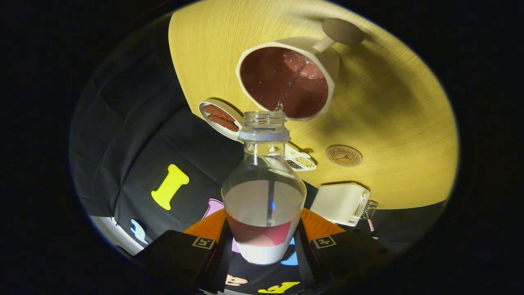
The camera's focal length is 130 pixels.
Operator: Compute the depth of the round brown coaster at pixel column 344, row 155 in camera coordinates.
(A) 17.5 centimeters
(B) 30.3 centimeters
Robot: B
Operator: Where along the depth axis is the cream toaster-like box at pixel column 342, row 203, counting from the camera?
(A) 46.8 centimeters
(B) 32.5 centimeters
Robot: B
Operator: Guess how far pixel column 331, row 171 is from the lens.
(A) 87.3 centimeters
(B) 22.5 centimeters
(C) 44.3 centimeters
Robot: C
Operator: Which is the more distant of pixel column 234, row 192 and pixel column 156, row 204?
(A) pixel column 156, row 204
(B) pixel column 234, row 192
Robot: A
